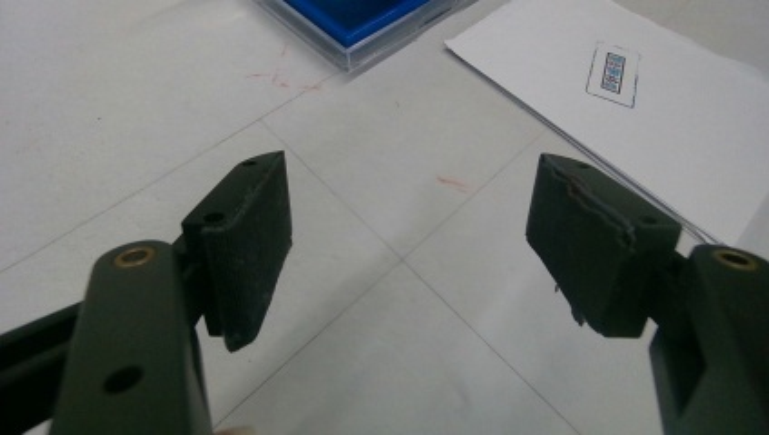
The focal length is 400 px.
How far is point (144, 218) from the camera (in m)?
0.154
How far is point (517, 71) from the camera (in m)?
0.198
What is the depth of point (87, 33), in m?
0.200
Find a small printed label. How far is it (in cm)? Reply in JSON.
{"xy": [612, 82], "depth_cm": 19.8}
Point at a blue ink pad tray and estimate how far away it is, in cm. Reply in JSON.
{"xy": [356, 31], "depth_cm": 18.7}
